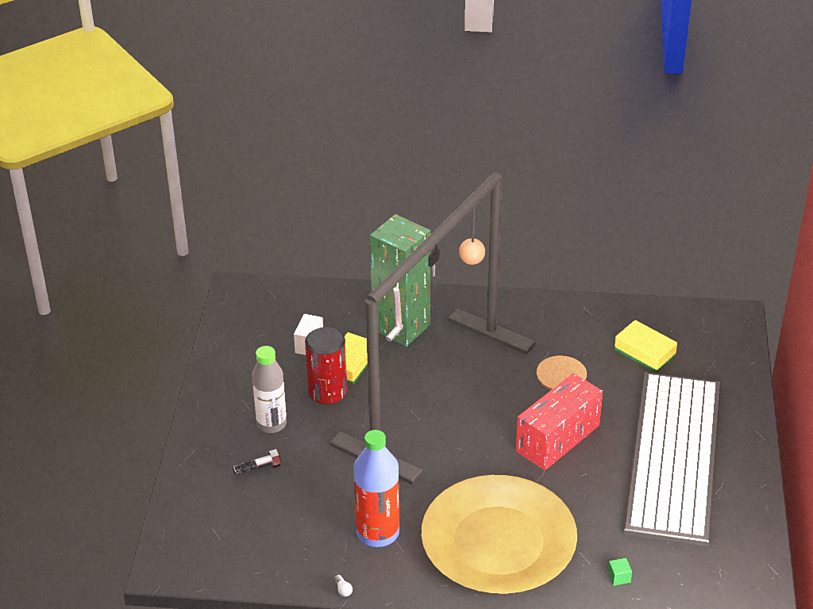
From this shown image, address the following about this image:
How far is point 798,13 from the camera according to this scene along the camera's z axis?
495.7 cm

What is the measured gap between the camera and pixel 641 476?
2.61 metres

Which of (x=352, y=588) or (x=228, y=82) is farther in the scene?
(x=228, y=82)

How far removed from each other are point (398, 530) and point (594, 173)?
2017mm

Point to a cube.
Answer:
(619,572)

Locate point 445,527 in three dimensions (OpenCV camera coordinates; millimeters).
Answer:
(59, 344, 2540)

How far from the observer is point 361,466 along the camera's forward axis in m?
2.43

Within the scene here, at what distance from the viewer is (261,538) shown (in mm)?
2540

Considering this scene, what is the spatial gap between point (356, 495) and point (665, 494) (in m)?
0.49

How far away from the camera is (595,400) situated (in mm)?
2661

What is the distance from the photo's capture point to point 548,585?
2.47 m

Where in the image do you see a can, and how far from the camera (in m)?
(326,365), 2.694 m

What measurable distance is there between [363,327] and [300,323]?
0.12 metres

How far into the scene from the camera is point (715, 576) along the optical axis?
2476 millimetres

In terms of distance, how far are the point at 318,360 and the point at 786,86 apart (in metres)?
2.42

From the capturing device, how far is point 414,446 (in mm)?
2684

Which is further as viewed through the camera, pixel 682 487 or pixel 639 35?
pixel 639 35

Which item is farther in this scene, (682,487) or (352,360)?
(352,360)

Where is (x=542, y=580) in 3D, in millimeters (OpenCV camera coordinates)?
(202, 410, 2447)
